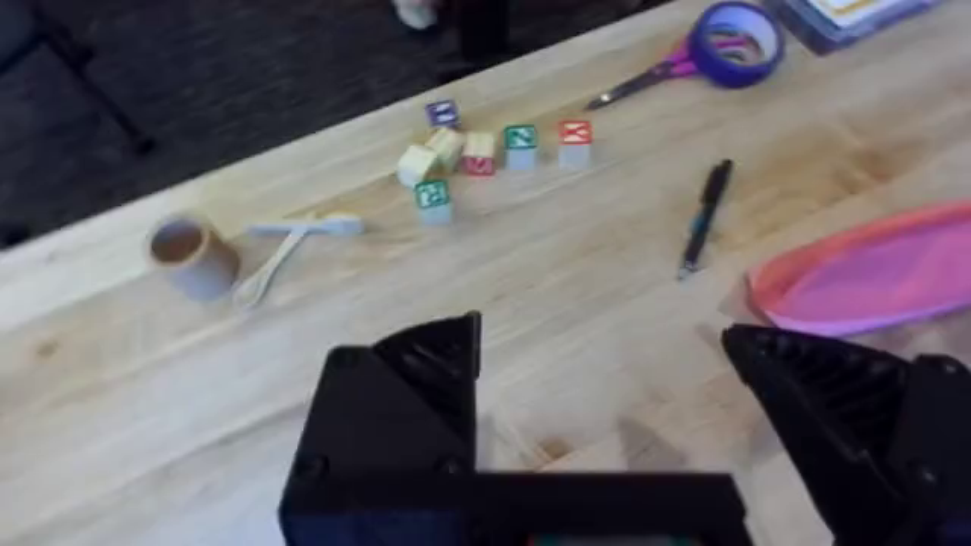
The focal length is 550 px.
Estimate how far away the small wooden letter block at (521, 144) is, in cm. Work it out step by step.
Real size ≈ 4.1 cm
Opposite edges: (521, 126), (521, 169)
Size in the image = 169 - 126 = 43 px
Distance = focal length × real size / size in the image = 550 × 4.1 / 43 = 52.4 cm
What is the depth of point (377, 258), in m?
0.518
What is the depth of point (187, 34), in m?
1.937
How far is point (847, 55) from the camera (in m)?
0.589
